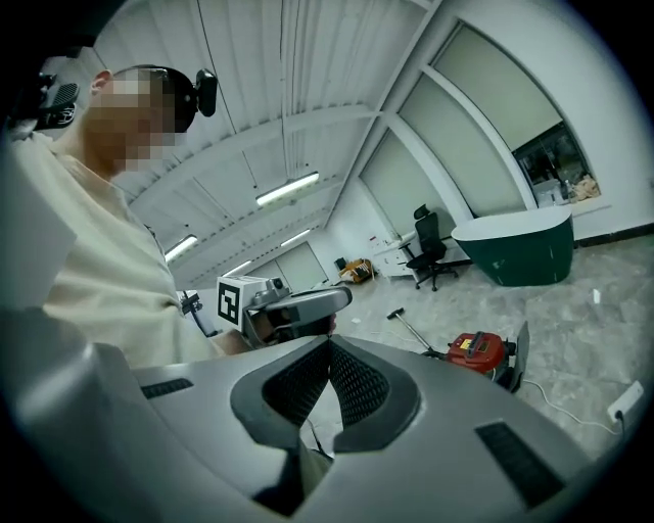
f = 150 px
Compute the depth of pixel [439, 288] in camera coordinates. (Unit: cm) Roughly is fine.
Its depth is about 188cm.
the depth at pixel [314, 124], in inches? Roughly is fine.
61in.
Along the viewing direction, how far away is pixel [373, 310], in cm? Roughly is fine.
About 254cm.
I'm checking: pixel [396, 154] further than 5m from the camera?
no
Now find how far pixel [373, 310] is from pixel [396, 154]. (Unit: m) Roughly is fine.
Around 2.73m.
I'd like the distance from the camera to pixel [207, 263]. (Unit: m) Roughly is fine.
I'd estimate 3.80m.
